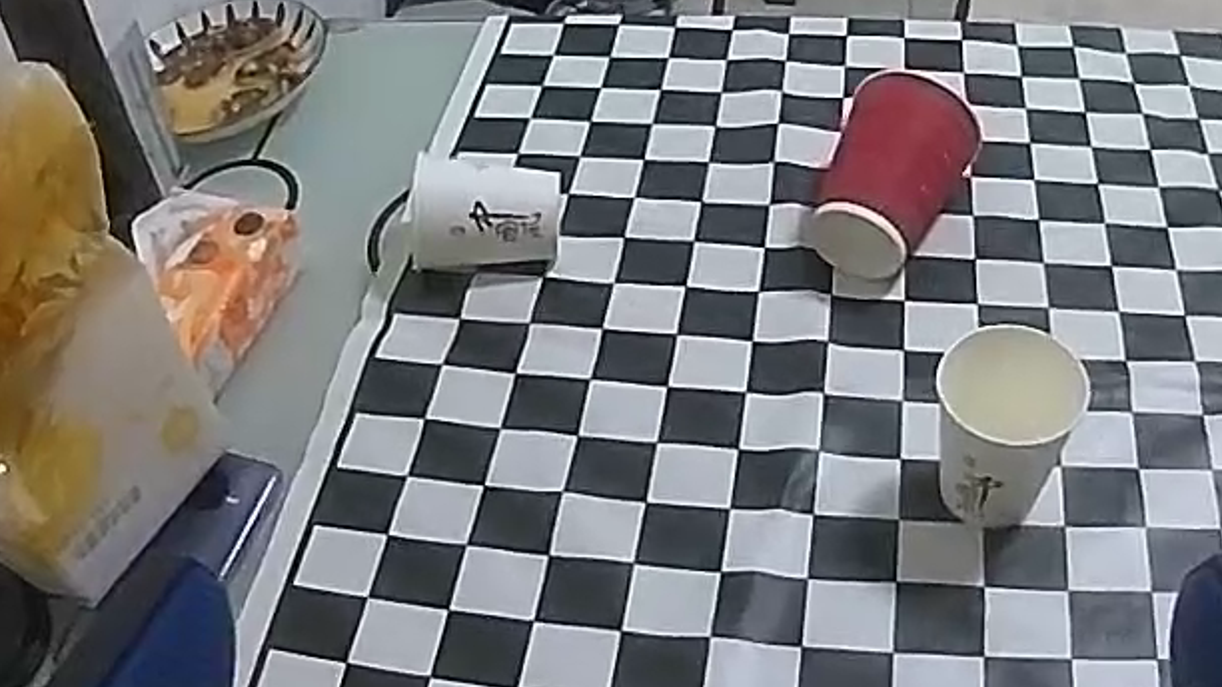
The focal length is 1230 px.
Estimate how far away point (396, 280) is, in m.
0.755
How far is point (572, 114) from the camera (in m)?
0.872
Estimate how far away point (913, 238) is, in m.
0.718
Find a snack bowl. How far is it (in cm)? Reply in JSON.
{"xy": [236, 66], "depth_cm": 91.7}
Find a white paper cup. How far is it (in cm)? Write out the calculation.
Position in the image: (482, 216)
Opposite edges: (408, 214), (560, 214)
Size in the image = 560 - 408 = 152 px
Physical size ≈ 9.1 cm
Distance = focal length · physical size / size in the image = 1230 · 9.1 / 152 = 73.6 cm
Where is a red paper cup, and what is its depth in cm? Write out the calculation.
Position in the image: (895, 156)
Opposite edges: (840, 293), (932, 80)
Size in the image = √((932 - 840)² + (293 - 80)²) = 232 px
Physical size ≈ 14.2 cm
Distance = focal length · physical size / size in the image = 1230 · 14.2 / 232 = 75.3 cm
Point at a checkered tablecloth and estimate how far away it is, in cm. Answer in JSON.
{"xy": [691, 656], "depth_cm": 55.9}
